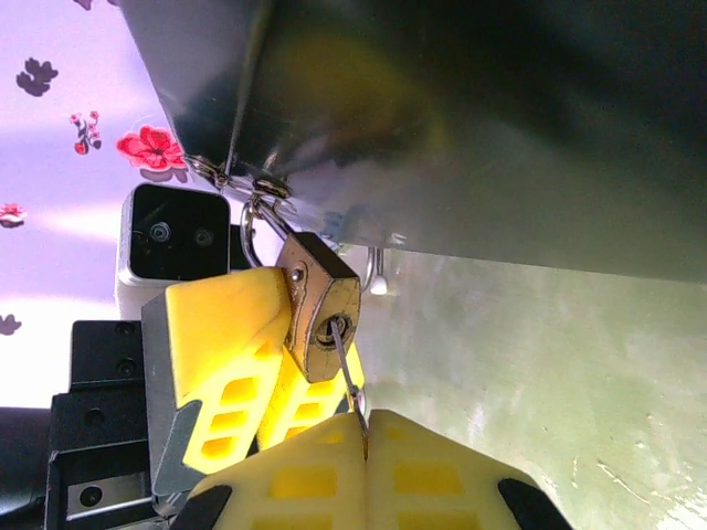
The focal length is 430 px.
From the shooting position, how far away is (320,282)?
0.10m

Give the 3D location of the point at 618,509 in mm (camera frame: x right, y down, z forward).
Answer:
(77, 72, 125)

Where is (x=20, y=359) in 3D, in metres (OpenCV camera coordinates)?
(-0.509, 0.142, 0.644)

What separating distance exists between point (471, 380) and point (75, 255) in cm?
67.5

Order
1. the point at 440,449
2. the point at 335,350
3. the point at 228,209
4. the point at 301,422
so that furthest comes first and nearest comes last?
the point at 228,209, the point at 301,422, the point at 335,350, the point at 440,449

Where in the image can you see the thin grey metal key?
(347,379)

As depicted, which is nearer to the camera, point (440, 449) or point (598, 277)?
point (440, 449)

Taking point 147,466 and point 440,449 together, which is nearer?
point 440,449

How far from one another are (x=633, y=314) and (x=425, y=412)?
0.449 ft

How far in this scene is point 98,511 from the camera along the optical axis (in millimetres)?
131

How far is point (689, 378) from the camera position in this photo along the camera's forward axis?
11.0cm

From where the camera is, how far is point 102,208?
66.9 cm

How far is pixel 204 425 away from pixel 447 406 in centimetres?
13.7

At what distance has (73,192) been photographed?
2.149 ft

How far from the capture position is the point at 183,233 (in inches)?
7.31

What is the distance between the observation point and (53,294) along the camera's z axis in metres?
0.65

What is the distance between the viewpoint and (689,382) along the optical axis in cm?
11.0

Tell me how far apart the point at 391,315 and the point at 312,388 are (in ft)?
0.56
